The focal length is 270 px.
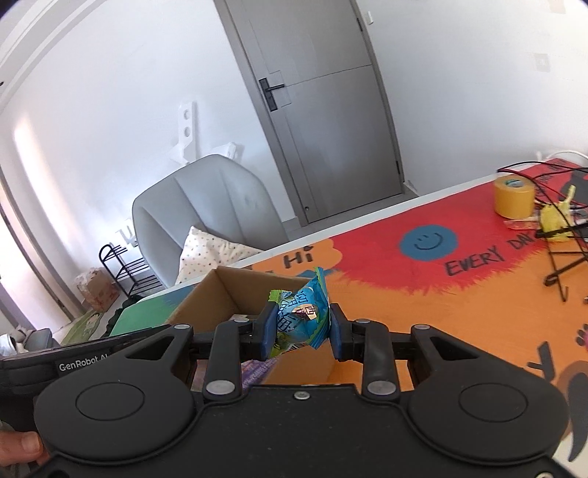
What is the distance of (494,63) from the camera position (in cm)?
59.0

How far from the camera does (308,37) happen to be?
4.663 ft

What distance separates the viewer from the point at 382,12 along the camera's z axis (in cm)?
107.6

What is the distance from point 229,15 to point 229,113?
71.0cm

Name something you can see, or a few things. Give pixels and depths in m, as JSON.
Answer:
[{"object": "blue snack bag", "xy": [299, 316], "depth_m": 0.124}]

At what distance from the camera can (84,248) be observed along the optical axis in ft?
6.474

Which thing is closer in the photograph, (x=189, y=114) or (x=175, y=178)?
(x=175, y=178)

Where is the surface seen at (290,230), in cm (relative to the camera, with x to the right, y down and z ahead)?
(-8.4, -8.9, 210.9)

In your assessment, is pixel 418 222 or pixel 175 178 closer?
pixel 418 222

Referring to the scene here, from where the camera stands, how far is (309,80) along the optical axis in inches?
62.07

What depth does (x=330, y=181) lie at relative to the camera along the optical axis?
1958mm

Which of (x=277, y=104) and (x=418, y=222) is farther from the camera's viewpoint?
(x=277, y=104)

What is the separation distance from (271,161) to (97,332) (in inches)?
80.75

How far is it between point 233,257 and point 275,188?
1.123m

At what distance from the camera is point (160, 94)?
1486mm

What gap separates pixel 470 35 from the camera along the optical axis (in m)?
0.613

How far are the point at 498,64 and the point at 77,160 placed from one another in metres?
2.663

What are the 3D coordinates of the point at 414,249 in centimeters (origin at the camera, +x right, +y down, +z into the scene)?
(17.4, 1.1, 39.8)
